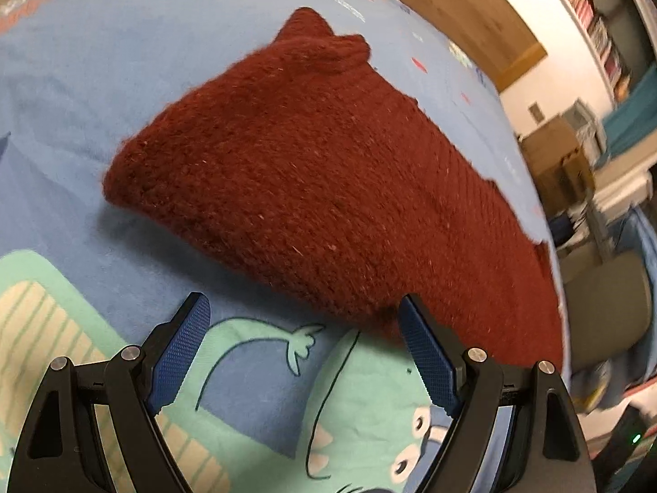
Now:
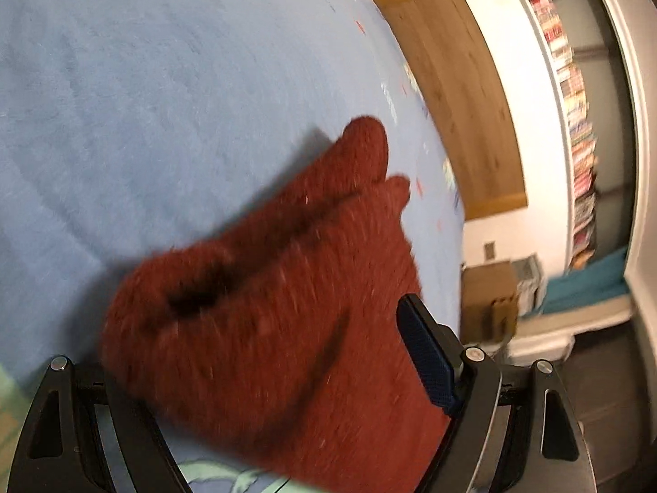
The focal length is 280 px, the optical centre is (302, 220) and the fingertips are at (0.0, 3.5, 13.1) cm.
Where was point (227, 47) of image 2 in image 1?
[165, 29]
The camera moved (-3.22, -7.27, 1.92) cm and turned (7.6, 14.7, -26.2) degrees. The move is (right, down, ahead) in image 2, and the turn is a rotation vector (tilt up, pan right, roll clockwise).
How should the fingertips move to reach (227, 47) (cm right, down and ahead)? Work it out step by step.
Same point in image 1: (165, 29)
Lens distortion: too large to triangulate
Depth ~ 14.4 cm
Right of the camera ~ -4.7 cm
Down from the camera ~ -10.7 cm
Offset = (right, down, depth) - fingertips = (-4.7, -10.7, 14.4) - (0.0, 3.5, 13.1) = (-4.7, -14.2, 1.3) cm
Is that point where the fingertips would close? no
